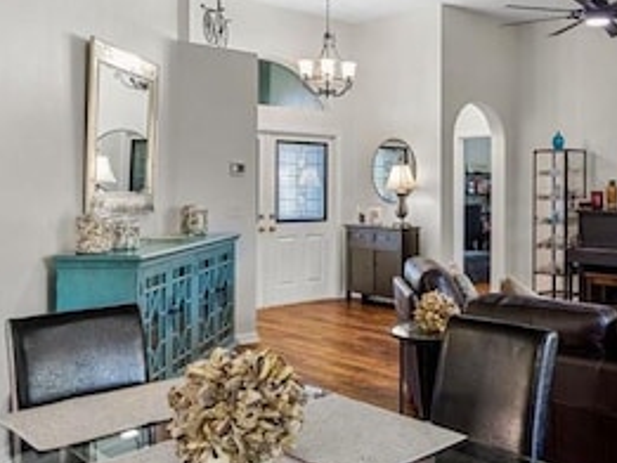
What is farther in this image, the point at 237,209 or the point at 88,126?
the point at 237,209

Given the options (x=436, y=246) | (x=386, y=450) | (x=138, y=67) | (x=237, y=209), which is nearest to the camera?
(x=386, y=450)

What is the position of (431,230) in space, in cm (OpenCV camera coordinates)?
(135, -1, 763)

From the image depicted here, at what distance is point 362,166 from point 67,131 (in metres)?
4.53

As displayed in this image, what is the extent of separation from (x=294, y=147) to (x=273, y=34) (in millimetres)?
1266

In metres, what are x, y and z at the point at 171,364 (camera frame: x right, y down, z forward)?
(-0.81, 0.83, 4.86)

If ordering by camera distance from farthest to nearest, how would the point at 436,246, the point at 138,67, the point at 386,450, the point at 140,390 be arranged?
the point at 436,246 > the point at 138,67 > the point at 140,390 > the point at 386,450

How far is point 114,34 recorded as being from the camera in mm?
4799

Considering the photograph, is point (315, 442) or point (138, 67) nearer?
point (315, 442)

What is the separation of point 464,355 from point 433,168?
543cm

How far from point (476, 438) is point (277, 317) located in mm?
5477

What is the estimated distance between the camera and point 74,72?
4.32 metres

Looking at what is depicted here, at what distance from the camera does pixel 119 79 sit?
4.80 metres

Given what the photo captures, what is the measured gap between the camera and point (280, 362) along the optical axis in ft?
5.79

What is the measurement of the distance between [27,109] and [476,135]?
6772mm

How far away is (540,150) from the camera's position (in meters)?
7.61

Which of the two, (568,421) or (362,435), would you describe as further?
(568,421)

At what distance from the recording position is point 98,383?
250 cm

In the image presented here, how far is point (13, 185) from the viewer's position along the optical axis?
152 inches

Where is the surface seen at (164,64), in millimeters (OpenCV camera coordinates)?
(-1023, -1259, 5646)

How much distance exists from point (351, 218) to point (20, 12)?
16.8ft

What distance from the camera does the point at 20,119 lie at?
12.7 feet

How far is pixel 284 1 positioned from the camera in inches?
297
